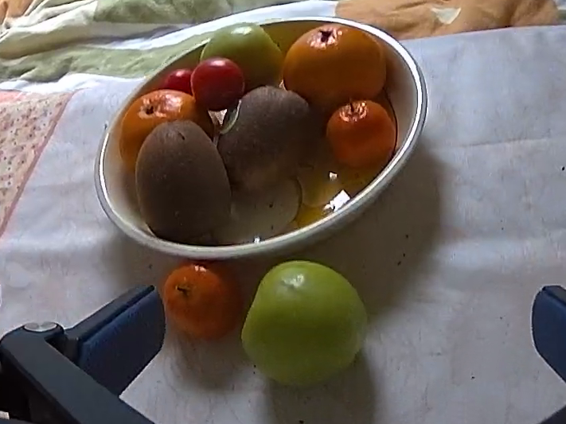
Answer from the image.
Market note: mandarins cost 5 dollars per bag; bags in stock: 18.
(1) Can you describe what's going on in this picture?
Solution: An oval bowl of mixed fruit, including brown kiwi-like fruits and orange citrus, sits on a pale cloth. A green fruit and a small orange one lie just in front of it, and two dark gripper fingers reach in from the sides.
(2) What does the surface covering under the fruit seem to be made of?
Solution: Fabric or a cloth-like sheet
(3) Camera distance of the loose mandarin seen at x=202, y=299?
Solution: Somewhere near 26.6 centimeters.
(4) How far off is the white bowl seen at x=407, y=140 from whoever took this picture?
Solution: Looks like 30.4 centimeters.
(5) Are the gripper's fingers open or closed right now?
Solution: The gripper's fingers are spread wide open.
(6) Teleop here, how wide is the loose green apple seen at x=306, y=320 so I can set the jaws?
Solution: 5.1 centimeters or so.
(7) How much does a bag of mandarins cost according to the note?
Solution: A bag of mandarins costs 5 dollars.
